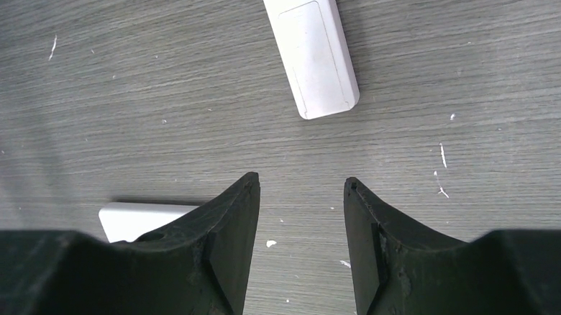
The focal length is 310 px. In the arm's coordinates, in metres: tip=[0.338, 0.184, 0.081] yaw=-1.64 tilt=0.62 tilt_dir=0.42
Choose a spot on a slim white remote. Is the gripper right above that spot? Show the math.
Slim white remote: at (313, 52)
Spot straight below the gripper: (335, 139)
Error right in the image: about -0.009 m
Error up in the image: about 0.058 m
Image right, in the arm's axes = (cos(yaw), sin(yaw)) = (cos(-1.64), sin(-1.64)) = (-0.069, -0.998)
Image up, in the arm's axes = (-sin(yaw), cos(yaw)) = (0.998, -0.069)
Move = error right * image right + error up * image up = -0.009 * (-0.069, -0.998) + 0.058 * (0.998, -0.069) = (0.059, 0.005) m
New position = tip + move = (0.338, 0.184) + (0.059, 0.005) = (0.397, 0.189) m
Length of the move = sqrt(0.059^2 + 0.005^2) = 0.059 m
Lined up (within 0.02 m)? 0.059 >= 0.02, so no
